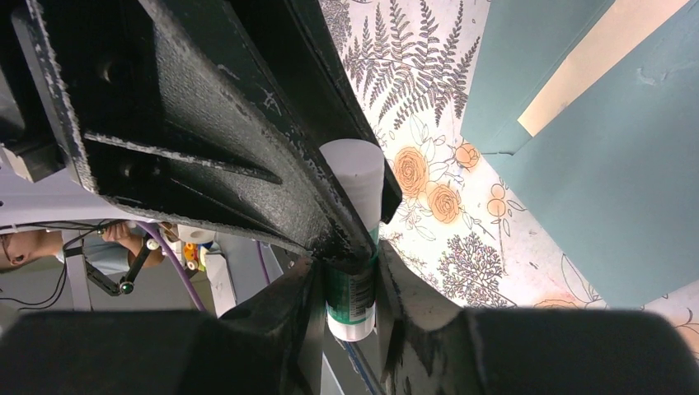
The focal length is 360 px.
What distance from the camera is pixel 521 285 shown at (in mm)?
208

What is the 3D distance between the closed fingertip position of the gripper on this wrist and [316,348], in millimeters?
52

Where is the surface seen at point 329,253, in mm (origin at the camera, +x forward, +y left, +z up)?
(102, 7, -15)

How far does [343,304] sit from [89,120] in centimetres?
9.3

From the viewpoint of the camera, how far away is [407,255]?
0.29m

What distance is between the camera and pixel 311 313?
0.10 meters

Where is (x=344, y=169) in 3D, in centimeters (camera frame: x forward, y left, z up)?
(9.7, 0.2, 0.9)

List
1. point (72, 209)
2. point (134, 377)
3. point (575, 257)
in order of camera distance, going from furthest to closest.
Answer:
point (72, 209) → point (575, 257) → point (134, 377)

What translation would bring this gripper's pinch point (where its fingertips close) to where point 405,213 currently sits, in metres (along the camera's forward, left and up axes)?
(0.140, -0.043, 0.009)

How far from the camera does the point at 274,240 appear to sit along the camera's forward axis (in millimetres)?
105

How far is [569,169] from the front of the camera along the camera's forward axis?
0.18 meters

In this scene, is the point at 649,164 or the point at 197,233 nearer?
the point at 649,164

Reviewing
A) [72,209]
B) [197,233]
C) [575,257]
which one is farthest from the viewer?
[197,233]

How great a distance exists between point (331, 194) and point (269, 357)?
4.6cm

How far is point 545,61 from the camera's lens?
0.591ft

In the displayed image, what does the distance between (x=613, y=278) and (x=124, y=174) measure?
0.20 metres

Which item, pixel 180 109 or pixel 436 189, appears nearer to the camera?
pixel 180 109

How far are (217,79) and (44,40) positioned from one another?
0.04 m

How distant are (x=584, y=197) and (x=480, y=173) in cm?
6.3

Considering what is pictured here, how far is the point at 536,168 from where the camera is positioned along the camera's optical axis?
0.19 meters

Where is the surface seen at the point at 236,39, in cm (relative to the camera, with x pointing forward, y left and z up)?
(7.7, 2.5, 3.5)

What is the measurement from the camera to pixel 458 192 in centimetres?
24.0

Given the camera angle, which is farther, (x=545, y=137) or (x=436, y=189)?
(x=436, y=189)

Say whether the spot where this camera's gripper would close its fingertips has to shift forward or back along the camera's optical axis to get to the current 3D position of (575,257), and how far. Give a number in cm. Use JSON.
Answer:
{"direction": "forward", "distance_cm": 3.0}

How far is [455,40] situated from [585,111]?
9.6 centimetres

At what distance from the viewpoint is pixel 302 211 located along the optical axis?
9.5 cm

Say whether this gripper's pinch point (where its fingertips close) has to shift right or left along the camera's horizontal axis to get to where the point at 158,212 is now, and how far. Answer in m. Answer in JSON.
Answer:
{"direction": "left", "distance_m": 0.055}
